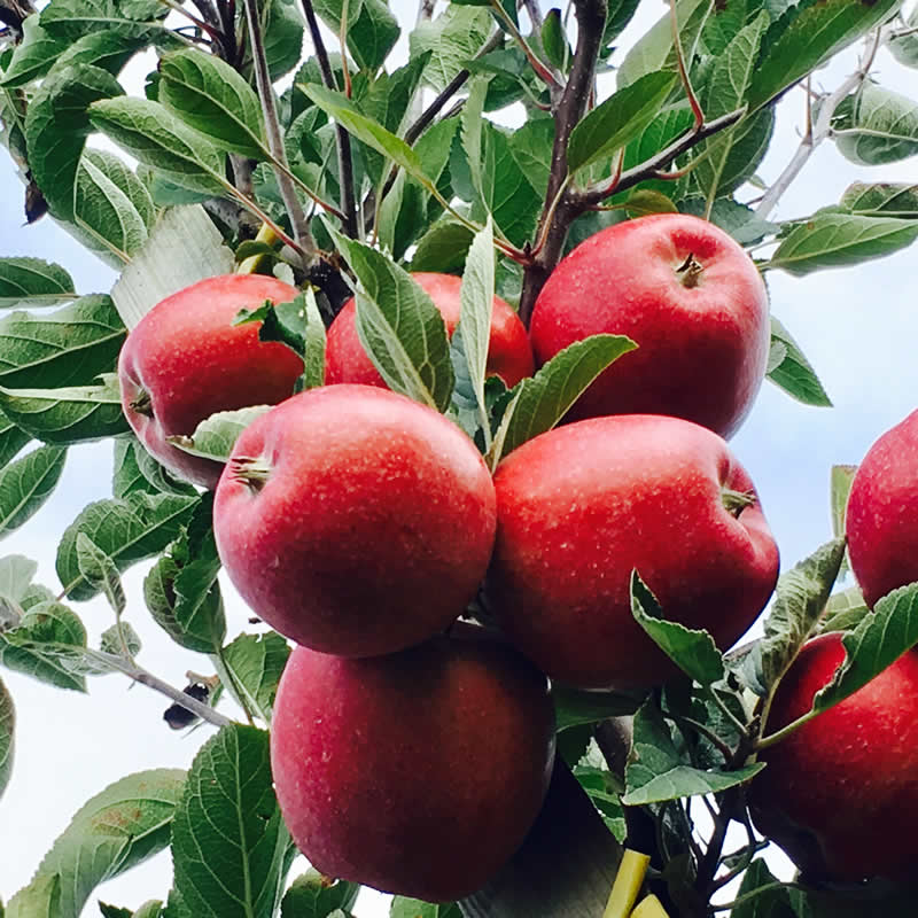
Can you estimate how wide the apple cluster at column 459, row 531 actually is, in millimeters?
178 mm.
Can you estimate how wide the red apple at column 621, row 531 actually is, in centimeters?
7.1 cm.
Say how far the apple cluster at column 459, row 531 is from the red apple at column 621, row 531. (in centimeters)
4.1 cm.
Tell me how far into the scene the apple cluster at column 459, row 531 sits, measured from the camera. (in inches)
17.8 in.
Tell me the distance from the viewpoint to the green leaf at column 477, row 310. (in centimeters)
50.5 cm.
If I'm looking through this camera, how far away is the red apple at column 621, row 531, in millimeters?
461 mm.
